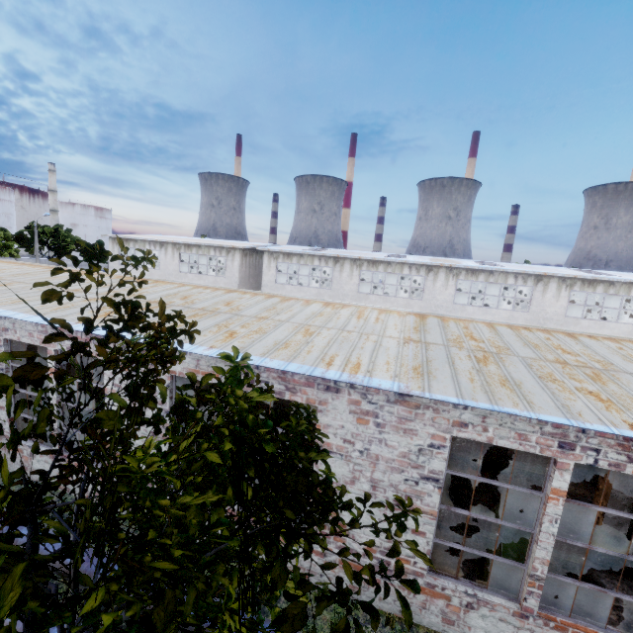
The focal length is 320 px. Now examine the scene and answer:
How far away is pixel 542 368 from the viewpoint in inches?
286

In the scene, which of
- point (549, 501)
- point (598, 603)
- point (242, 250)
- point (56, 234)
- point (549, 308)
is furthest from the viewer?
point (56, 234)

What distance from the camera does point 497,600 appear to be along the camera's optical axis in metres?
6.13

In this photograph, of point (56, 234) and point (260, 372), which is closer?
point (260, 372)

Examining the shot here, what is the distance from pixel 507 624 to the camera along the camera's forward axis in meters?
6.09

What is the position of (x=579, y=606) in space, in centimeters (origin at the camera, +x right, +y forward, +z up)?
(596, 719, -659)

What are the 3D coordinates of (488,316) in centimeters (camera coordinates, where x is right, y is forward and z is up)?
(1394, 2570, -4)

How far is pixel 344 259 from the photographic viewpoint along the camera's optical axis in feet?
92.9

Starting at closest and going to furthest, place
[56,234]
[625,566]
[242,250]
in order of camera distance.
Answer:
[625,566]
[242,250]
[56,234]

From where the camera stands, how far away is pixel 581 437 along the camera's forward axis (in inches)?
209

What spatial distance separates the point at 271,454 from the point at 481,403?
4684mm

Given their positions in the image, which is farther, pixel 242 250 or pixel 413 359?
pixel 242 250

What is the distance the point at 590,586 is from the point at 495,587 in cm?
176

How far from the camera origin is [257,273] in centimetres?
3544

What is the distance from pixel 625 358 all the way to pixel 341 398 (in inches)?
305

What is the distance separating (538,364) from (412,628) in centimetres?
629

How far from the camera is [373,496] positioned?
6.51 m

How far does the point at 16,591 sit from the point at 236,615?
4.27 ft

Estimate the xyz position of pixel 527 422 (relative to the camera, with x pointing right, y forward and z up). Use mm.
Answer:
(3680, 5516, -1853)

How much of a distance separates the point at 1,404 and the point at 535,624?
1434 centimetres

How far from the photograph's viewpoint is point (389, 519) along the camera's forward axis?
2.17 m

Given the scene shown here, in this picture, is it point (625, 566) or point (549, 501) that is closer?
point (549, 501)

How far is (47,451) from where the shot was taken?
3428 millimetres
